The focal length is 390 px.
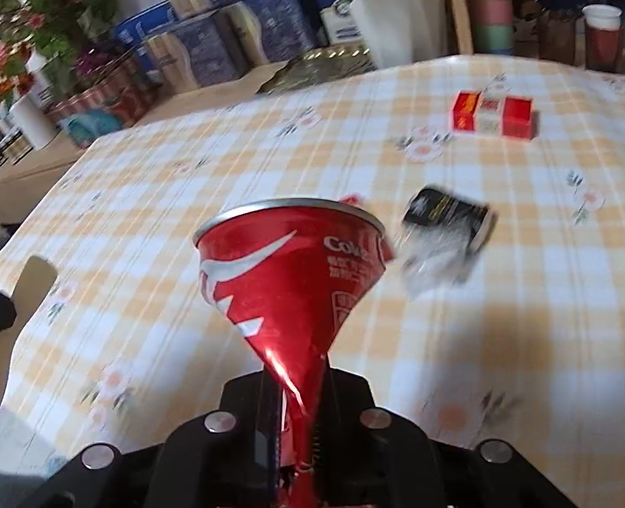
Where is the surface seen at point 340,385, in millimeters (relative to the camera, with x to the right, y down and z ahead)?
(7, 33, 95)

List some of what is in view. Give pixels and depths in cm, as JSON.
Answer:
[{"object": "fork", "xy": [0, 345], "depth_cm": 15.2}, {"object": "crushed red cola can", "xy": [292, 275], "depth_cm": 9.4}]

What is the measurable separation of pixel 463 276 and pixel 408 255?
0.156 ft

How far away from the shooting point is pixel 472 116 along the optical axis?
0.37m

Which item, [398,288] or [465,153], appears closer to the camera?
[398,288]

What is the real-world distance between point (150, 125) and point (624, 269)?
0.76 meters

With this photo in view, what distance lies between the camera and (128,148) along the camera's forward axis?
2.077ft

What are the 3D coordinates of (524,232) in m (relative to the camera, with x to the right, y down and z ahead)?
(0.170, -0.017, 0.281)

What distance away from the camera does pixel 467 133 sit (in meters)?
0.39

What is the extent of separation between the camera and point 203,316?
0.32 meters

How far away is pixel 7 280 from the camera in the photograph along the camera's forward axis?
46.7 centimetres

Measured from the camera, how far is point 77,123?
784 millimetres

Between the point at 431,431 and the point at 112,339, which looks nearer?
the point at 431,431

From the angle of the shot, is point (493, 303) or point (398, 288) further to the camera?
point (398, 288)

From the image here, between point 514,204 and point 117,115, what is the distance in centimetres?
82.8

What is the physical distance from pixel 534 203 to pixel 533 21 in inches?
19.96

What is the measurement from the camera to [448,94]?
1.478 ft

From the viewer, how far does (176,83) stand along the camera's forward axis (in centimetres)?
84.1
